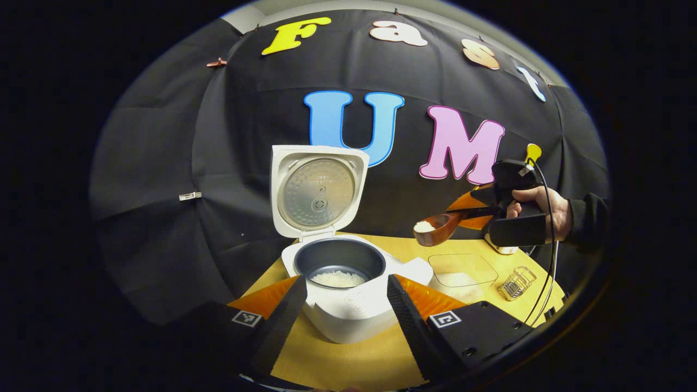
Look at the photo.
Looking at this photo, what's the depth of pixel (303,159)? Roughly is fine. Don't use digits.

thirteen inches

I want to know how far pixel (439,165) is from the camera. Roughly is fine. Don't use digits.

twenty-two inches

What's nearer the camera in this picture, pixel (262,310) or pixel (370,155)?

pixel (262,310)

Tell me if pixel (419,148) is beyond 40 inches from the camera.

nope

